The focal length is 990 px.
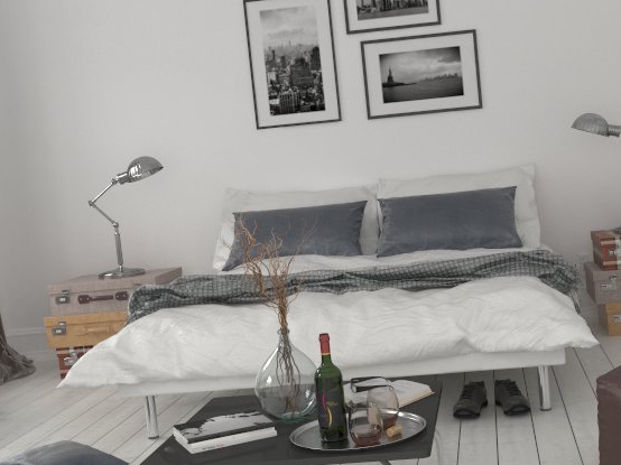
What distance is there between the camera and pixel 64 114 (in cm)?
659

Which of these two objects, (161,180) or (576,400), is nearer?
(576,400)

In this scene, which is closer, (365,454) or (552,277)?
(365,454)

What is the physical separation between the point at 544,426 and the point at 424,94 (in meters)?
2.87

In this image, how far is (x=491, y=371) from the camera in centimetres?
487

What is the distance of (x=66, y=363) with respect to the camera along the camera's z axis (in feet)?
19.5

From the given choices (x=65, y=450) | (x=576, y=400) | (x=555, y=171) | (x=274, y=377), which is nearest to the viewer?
(x=274, y=377)

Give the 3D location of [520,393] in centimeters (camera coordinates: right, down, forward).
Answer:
(87, 67, 403)

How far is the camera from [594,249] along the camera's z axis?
576 centimetres

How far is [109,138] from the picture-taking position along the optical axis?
6.55 m

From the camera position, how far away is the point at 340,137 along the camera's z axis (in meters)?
6.29

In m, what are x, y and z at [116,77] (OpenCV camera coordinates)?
(-1.23, -0.99, 6.51)

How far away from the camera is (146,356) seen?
414cm

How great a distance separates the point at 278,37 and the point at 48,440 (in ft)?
9.69

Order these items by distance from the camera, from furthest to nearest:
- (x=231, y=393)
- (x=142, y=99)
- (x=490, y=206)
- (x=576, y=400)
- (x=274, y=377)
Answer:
(x=142, y=99)
(x=490, y=206)
(x=231, y=393)
(x=576, y=400)
(x=274, y=377)

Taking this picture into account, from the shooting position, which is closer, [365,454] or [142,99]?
[365,454]

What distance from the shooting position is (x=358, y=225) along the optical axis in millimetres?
5782

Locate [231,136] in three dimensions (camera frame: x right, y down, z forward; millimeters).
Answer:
(-497, -613, 6409)

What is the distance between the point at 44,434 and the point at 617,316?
3029 millimetres

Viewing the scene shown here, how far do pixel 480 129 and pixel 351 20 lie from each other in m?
1.05

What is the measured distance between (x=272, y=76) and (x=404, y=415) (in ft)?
12.2

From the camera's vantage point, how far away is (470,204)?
563 centimetres

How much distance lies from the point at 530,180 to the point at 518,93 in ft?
1.88
